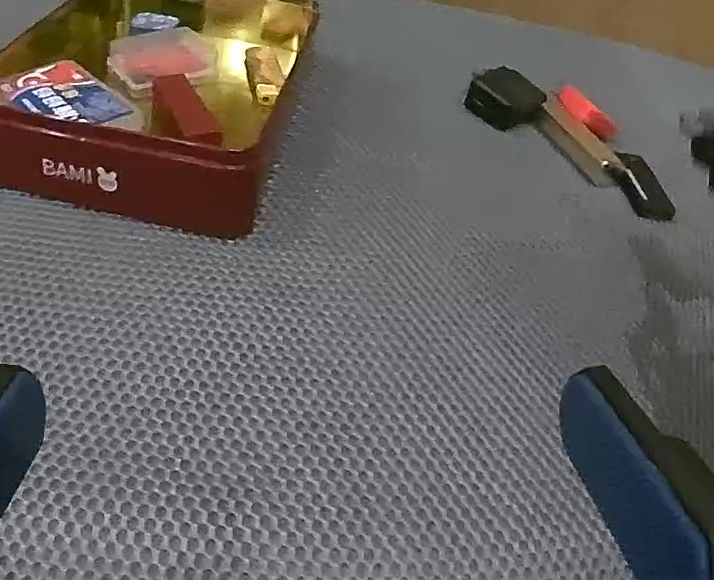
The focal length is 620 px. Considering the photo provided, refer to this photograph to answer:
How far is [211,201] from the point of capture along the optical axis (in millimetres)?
297

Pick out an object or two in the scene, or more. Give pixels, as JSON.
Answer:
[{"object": "red box", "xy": [134, 104]}]

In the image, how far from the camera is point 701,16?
0.649 m

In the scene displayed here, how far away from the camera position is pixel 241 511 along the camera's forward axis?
216mm

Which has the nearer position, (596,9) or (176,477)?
(176,477)

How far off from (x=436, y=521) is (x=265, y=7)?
1.281 ft

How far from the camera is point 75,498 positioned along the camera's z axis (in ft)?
0.664

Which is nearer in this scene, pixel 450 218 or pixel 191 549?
pixel 191 549

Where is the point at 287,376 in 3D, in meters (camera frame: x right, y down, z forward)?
(-0.029, 0.038, 0.264)

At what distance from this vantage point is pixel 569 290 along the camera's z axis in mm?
340

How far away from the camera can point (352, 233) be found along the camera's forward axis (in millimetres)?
336

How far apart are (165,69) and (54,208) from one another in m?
0.147

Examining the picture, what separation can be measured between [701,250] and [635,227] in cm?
5.7

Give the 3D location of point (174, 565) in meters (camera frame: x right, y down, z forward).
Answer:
(-0.061, 0.099, 0.195)

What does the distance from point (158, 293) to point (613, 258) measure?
27.0 centimetres

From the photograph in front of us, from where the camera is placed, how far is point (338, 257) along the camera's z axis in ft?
1.055

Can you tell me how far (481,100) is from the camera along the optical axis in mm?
446

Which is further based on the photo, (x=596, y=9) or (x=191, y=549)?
(x=596, y=9)
